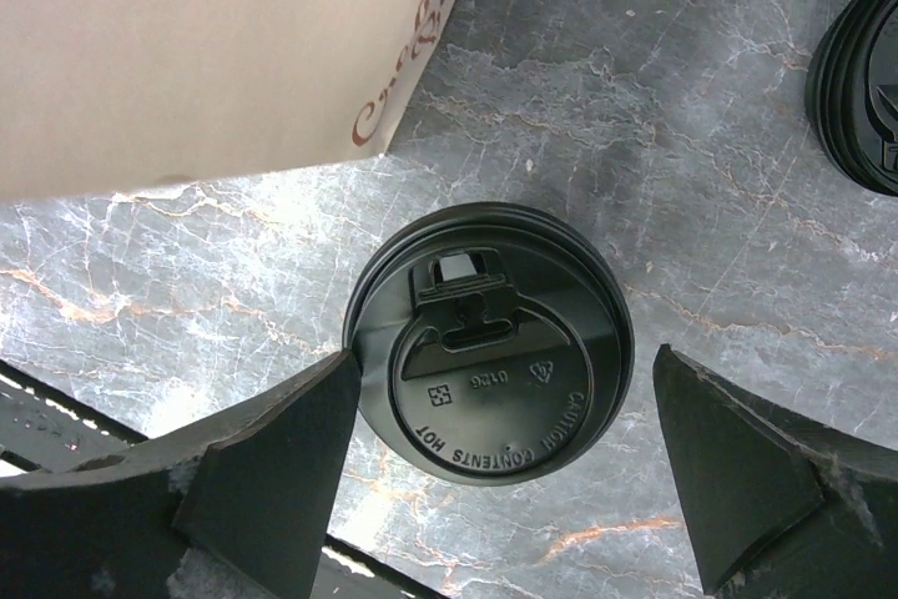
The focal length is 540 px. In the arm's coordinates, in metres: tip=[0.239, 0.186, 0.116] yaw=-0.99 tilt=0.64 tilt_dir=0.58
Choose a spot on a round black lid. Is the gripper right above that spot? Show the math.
Round black lid: at (489, 342)
Where the gripper would land: (505, 361)
Offset right in the picture ≈ -0.004 m
Offset up in the picture ≈ 0.006 m
Picture right, in the arm's axes = (cos(yaw), sin(yaw)) = (cos(-0.99), sin(-0.99)) = (0.549, -0.836)
Picture up, in the arm's axes = (-sin(yaw), cos(yaw)) = (0.836, 0.549)
Move = offset right * picture right + offset up * picture up = -0.004 * (0.549, -0.836) + 0.006 * (0.836, 0.549) = (0.003, 0.007) m
Target = tip + move = (0.239, 0.186) + (0.003, 0.007) = (0.242, 0.193) m
Length of the move = sqrt(0.003^2 + 0.007^2) = 0.008 m
Lined up (within 0.02 m)? 0.008 < 0.02, so yes
